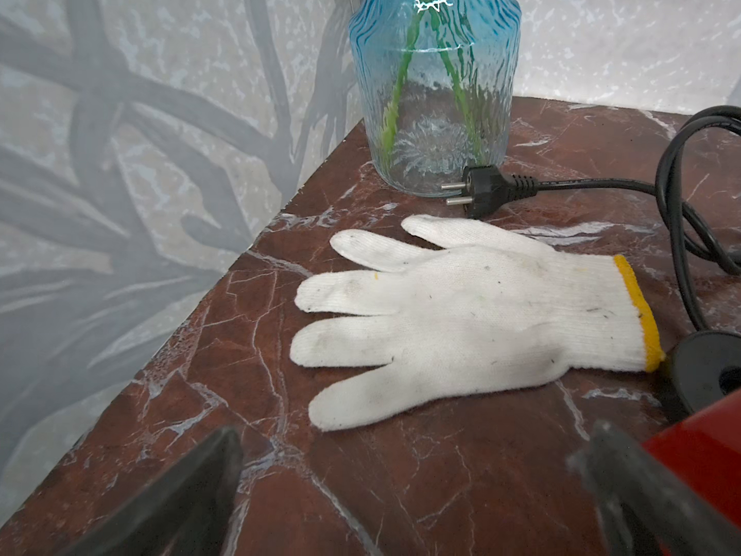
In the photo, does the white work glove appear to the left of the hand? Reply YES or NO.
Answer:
NO
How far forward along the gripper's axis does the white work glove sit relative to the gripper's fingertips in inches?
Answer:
~4.1 inches
